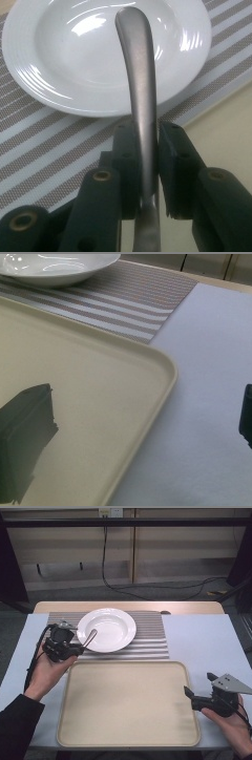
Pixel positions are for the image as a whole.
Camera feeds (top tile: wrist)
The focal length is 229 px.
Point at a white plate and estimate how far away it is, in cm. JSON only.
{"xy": [60, 63], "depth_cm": 24.3}
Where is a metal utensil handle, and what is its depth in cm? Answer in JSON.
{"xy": [141, 79], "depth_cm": 9.8}
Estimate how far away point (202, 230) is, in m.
0.069
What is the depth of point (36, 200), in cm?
19.5
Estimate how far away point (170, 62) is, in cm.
22.4
